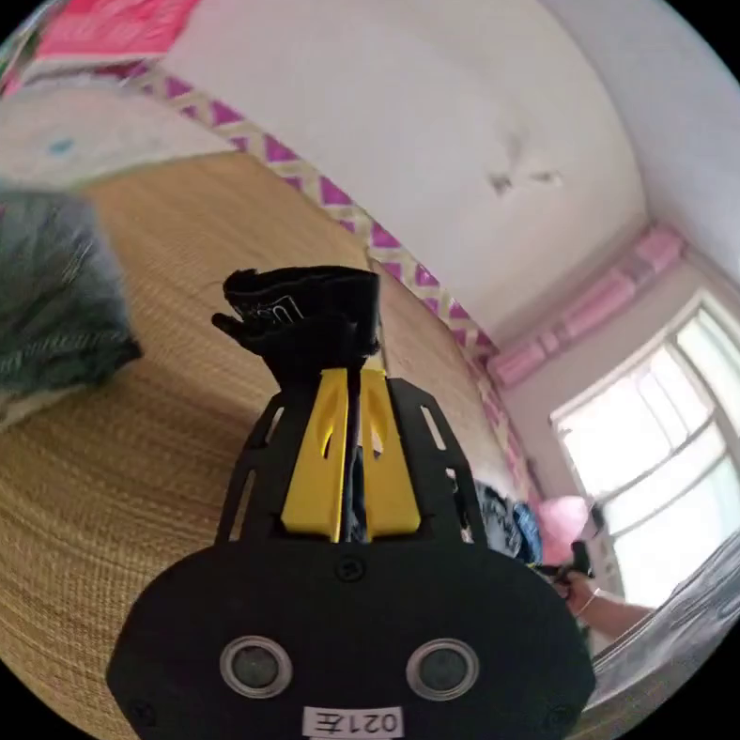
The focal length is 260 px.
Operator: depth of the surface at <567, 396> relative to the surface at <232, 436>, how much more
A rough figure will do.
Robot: Just about 1192 millimetres.
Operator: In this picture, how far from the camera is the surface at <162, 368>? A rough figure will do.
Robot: Looks like 292 millimetres.
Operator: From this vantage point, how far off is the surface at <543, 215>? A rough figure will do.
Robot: Around 1228 millimetres.
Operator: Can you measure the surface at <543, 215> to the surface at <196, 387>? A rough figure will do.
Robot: I'd say 1828 millimetres.
